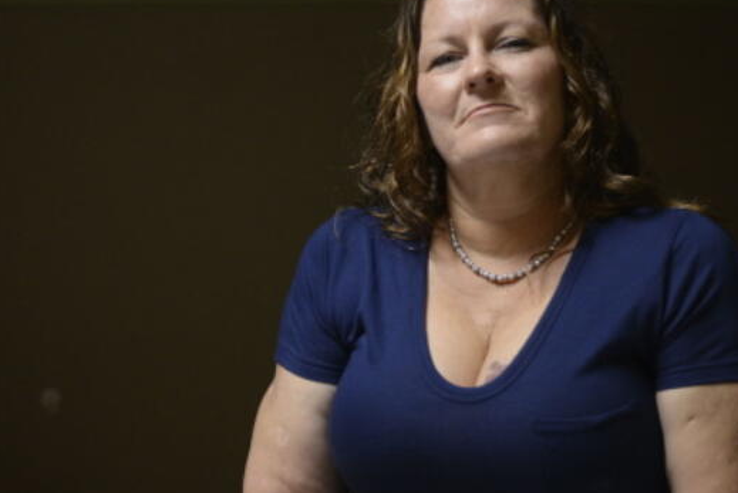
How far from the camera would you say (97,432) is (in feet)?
11.3

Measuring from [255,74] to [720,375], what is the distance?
1.64 metres

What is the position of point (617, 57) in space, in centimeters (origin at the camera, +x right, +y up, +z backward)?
(52, 40, -341)

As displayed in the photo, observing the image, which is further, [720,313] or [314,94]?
[314,94]

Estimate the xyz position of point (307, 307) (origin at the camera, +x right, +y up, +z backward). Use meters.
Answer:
(-0.09, -0.09, -2.25)

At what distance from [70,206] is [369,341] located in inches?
57.1

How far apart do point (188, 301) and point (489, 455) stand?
1.52 metres

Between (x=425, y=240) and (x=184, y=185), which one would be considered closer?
(x=425, y=240)

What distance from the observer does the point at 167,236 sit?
344 centimetres

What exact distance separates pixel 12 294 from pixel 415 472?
163cm

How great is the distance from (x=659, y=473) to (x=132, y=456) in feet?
5.35

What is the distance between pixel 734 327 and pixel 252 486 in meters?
0.69

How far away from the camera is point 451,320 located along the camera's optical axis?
7.10 ft

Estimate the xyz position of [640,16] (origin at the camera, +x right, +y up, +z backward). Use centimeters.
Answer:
(57, 49, -342)

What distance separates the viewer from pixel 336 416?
2137 millimetres

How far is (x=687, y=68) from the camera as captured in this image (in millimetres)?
3418

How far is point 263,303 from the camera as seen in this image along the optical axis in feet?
11.3

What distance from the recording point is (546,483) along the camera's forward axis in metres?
2.03

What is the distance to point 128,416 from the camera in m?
3.44

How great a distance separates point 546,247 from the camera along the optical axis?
2222 mm

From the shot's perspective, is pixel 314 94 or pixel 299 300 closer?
pixel 299 300
